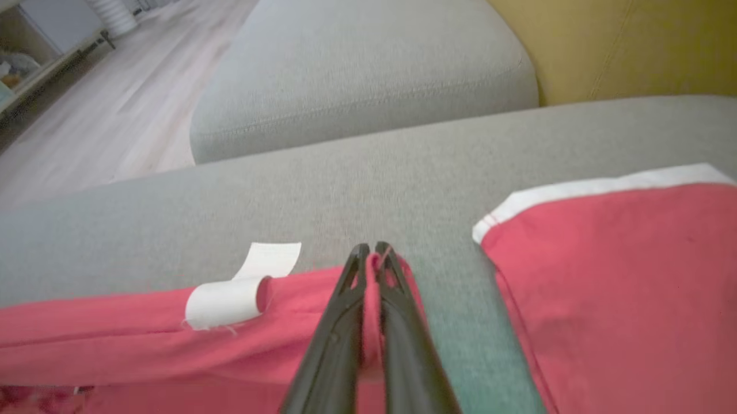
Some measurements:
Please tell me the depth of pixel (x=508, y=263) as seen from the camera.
It's roughly 137 mm from the lens.
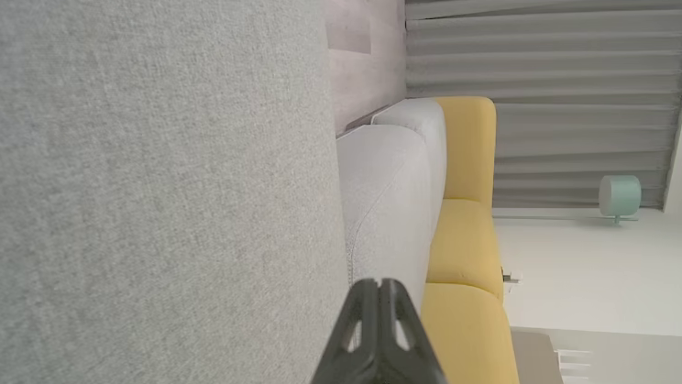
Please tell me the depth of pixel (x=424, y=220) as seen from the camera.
It's roughly 1288 mm from the lens.
